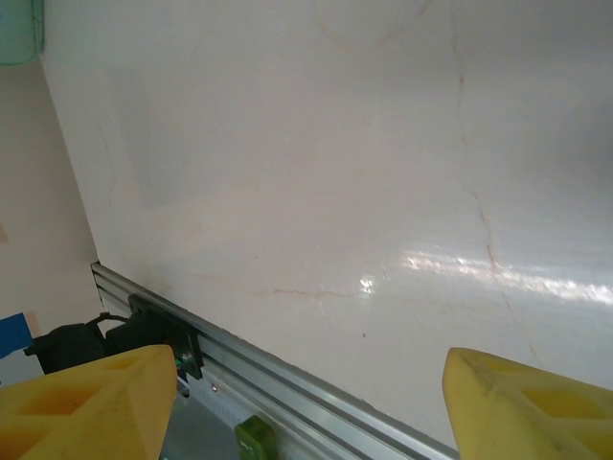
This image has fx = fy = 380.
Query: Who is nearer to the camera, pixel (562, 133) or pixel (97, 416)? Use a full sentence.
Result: Checking pixel (562, 133) against pixel (97, 416), the one with less depth is pixel (97, 416).
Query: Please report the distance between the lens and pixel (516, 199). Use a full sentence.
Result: The scene depth at pixel (516, 199) is 14.9 cm.
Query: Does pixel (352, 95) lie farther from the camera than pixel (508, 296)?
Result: yes
